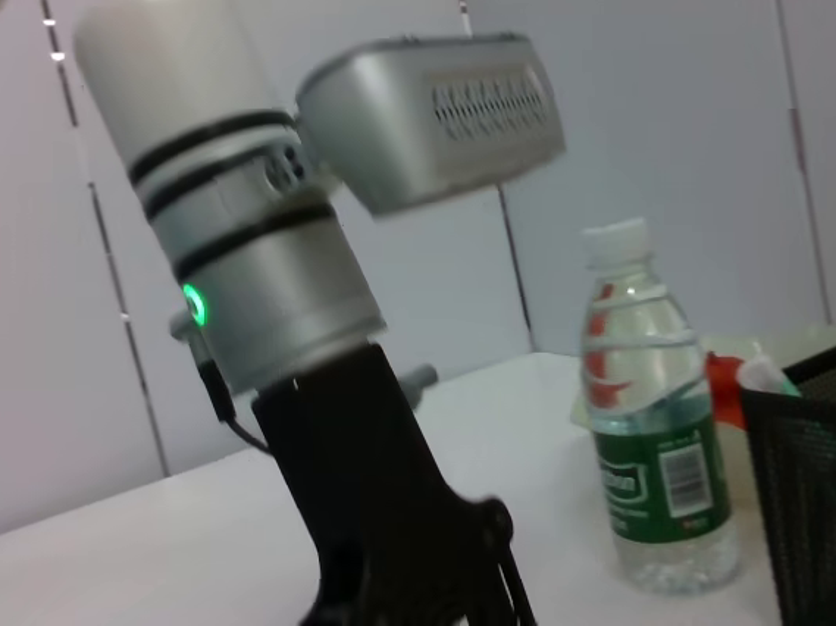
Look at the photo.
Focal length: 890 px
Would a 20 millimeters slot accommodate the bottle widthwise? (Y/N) N.
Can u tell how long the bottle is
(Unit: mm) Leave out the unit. 177
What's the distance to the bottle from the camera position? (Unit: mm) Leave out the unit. 412
